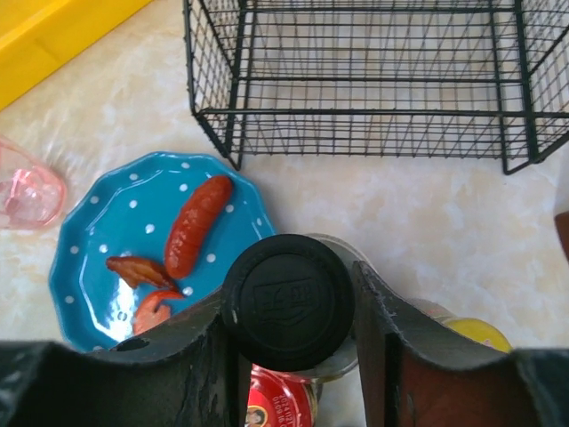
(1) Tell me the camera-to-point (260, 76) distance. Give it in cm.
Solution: Somewhere near 39.0 cm.
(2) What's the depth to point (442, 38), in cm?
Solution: Estimated at 36.4 cm.
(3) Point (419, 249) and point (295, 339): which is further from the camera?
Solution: Farther: point (419, 249)
